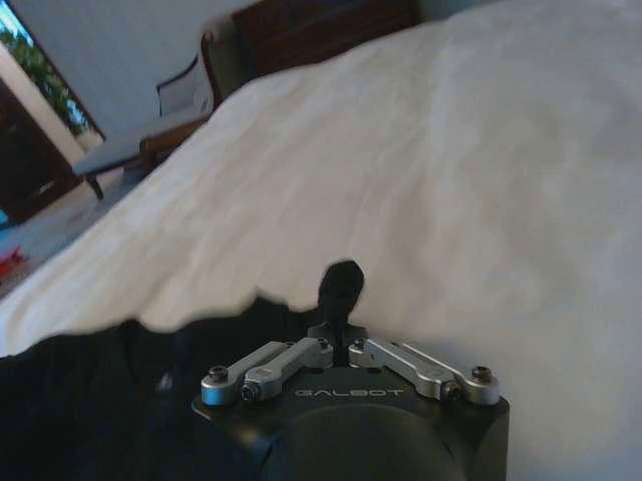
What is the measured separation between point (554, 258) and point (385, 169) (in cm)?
22.3

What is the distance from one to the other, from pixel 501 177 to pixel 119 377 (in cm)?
36.8

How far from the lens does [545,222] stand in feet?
0.94

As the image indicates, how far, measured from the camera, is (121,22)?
3.27 metres

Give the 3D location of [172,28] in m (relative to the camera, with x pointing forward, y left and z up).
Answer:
(3.207, 1.198, 1.783)

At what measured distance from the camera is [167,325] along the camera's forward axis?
37.1 centimetres

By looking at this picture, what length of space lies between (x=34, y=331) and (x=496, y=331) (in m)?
0.49

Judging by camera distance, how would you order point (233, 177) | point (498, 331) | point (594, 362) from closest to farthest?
point (594, 362)
point (498, 331)
point (233, 177)

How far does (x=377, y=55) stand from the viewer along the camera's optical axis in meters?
0.93

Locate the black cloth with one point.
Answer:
(341, 286)

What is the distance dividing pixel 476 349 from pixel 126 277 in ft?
1.31

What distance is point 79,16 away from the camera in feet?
10.91

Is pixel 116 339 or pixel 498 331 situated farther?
pixel 116 339

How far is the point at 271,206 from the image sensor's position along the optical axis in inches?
19.08

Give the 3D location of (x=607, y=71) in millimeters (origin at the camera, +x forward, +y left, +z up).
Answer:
(420, -313, 187)

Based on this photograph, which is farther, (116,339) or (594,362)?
(116,339)

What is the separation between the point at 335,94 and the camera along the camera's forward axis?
0.79 meters

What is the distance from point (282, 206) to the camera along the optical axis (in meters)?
0.47
